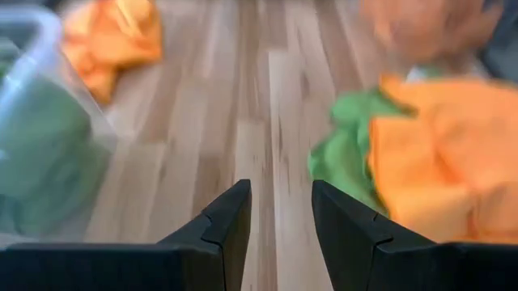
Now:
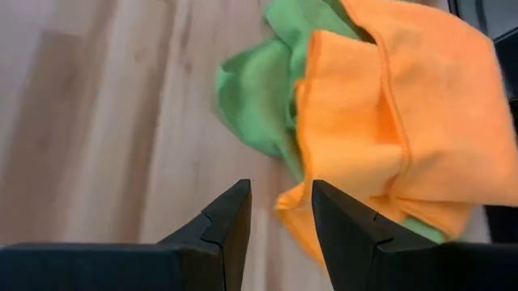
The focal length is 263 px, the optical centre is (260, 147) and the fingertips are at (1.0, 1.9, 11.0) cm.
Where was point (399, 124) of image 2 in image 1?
[458, 169]
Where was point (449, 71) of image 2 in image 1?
[492, 123]
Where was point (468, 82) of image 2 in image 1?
[512, 128]
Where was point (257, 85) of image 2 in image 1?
[338, 163]
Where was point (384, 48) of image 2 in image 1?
[427, 117]
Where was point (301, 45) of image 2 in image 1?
[362, 128]
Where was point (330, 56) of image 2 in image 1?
[386, 131]
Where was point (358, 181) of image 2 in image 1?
[437, 219]
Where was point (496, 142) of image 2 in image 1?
out of view
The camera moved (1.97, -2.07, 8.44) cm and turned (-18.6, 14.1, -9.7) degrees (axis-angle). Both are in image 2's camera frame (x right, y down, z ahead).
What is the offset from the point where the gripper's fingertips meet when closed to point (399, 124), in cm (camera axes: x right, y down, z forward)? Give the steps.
Match in image 1: (458, 169)
Lens distortion: small, but there's too little parallax to triangulate reliably
Depth by eye ≈ 18.7 cm
Right of the camera = (x − centre x) × depth ÷ focal length = (399 − 260) × 18.7 ÷ 263 = 9.9 cm
Down from the camera = (y − centre y) × depth ÷ focal length = (124 − 147) × 18.7 ÷ 263 = -1.6 cm
Offset = (right, down, depth) − fingertips = (9.9, -1.6, 18.7) − (1.0, 1.9, 11.0) = (8.9, -3.5, 7.7) cm
Would the fingertips close on that exact spot? no
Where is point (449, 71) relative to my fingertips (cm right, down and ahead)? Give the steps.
Match in image 1: (492, 123)
Lens distortion: small
Without the rotation = (492, 123) rotated by (18.6, -14.1, 9.7) degrees = (412, 75)
Disparity in x = 412 − 449 = -37 px
Pixels from centre = 412 − 260 = 152 px
Depth = (focal length × move right − pixels from centre × move ahead) ÷ disparity = (263 × 1.97 − 152 × 8.44) ÷ (-37) = (518.11 − 1282.88) ÷ (-37) = -764.77 ÷ (-37) = 20.7 cm
Right of the camera ≈ 15.1 cm
Down from the camera ≈ -6.1 cm
Offset = (right, down, depth) − fingertips = (15.1, -6.1, 20.7) − (1.0, 1.9, 11.0) = (14.1, -8.0, 9.7) cm
Would the fingertips close on that exact spot? no
